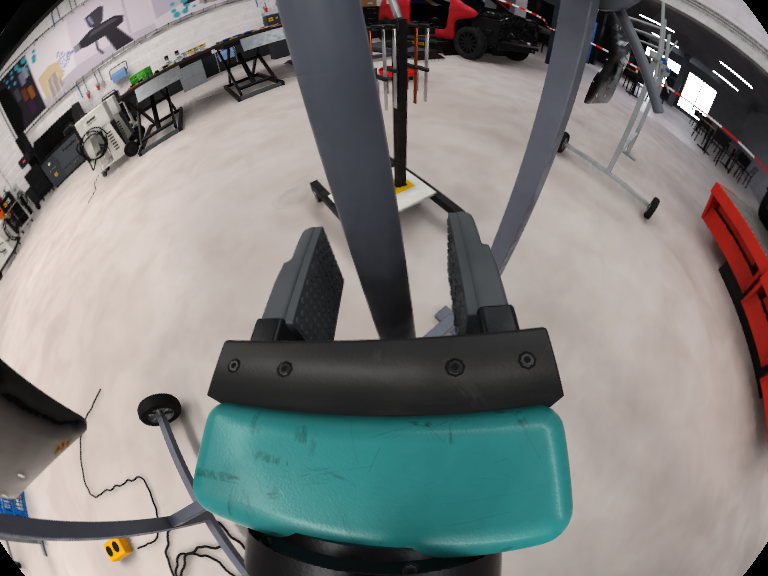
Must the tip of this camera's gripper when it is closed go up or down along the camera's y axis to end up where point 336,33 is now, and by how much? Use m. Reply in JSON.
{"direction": "up", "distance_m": 0.037}

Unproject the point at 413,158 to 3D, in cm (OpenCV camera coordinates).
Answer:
(17.6, -77.2, 152.7)

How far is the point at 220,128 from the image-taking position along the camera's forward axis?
2.12 meters

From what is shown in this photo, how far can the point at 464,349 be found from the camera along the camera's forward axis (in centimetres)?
6.4

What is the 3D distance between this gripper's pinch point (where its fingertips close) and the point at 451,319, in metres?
0.56

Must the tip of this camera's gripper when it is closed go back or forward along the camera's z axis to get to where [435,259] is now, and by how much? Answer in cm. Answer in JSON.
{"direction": "forward", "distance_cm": 98.2}

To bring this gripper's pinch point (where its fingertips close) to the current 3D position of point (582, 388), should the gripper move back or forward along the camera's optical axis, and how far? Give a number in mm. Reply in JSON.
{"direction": "forward", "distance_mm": 657}

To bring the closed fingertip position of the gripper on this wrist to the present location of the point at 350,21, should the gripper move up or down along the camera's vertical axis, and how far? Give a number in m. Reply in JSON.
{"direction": "up", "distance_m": 0.041}

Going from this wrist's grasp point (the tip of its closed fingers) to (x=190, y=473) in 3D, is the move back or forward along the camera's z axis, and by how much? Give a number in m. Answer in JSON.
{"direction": "forward", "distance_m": 0.473}

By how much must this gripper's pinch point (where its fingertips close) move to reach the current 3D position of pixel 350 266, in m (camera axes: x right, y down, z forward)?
(-0.137, -0.068, 0.978)

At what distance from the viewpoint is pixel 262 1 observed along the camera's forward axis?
3740 millimetres

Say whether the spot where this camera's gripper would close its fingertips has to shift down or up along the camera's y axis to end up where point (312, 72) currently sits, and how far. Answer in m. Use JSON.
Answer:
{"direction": "up", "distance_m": 0.031}

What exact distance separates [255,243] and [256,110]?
6.823ft

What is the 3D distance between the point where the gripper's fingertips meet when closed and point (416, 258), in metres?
1.00

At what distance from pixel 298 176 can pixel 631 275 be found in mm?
1928

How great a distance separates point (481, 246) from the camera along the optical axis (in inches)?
3.72

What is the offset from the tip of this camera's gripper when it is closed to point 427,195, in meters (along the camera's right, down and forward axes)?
(0.186, -0.383, 1.019)

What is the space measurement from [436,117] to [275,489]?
233.6cm

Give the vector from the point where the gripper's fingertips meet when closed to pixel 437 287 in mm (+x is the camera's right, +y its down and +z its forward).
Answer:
(200, 16, 911)

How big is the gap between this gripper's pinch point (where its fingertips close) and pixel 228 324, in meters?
1.07
